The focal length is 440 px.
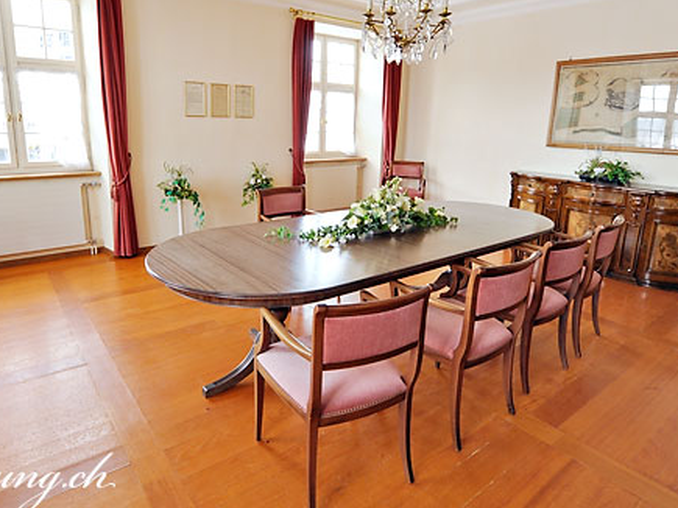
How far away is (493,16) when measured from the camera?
524 centimetres

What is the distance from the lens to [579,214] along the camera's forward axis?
451 centimetres

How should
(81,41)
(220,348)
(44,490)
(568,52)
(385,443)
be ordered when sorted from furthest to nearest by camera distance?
1. (568,52)
2. (81,41)
3. (220,348)
4. (385,443)
5. (44,490)

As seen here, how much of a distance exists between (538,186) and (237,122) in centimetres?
331

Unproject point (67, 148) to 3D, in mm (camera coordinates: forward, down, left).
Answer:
(4180, -1064, 2722)

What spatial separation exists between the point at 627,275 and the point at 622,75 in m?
1.95

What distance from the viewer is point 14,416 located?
214 cm

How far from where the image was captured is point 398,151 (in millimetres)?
6495

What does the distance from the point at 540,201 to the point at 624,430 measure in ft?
9.59

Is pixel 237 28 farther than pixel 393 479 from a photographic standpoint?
Yes

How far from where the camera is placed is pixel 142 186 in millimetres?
4366

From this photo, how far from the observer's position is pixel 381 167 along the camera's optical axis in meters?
6.27

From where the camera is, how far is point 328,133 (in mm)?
6036

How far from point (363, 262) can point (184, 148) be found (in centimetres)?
316

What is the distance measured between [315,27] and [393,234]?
389 centimetres

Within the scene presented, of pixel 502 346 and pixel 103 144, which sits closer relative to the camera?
pixel 502 346

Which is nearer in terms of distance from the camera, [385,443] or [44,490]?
[44,490]

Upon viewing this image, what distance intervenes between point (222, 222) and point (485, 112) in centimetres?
352

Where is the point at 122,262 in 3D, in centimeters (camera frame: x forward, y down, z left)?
(430, 6, 216)

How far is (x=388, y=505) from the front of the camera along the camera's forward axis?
1.81 m

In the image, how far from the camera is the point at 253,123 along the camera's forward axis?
194 inches

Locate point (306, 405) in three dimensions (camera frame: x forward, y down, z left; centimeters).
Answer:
(168, 54, 13)

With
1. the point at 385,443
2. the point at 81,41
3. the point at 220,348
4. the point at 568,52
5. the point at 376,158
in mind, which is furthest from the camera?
the point at 376,158
